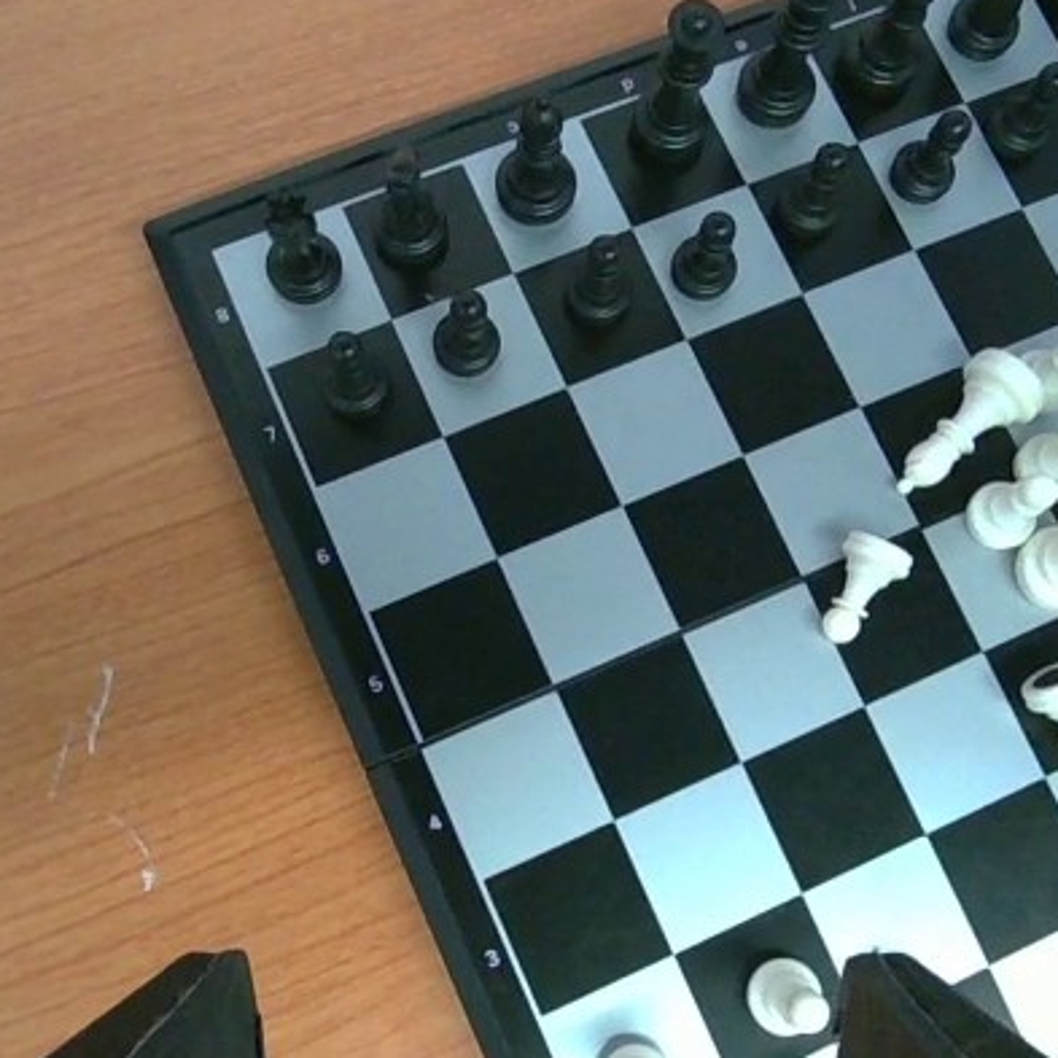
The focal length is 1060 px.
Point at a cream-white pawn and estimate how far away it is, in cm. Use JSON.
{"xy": [878, 563], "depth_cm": 23.2}
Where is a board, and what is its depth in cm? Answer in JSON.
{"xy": [566, 572], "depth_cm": 24.1}
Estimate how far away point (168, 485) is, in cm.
25.6
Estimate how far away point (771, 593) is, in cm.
24.3
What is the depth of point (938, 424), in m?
0.245
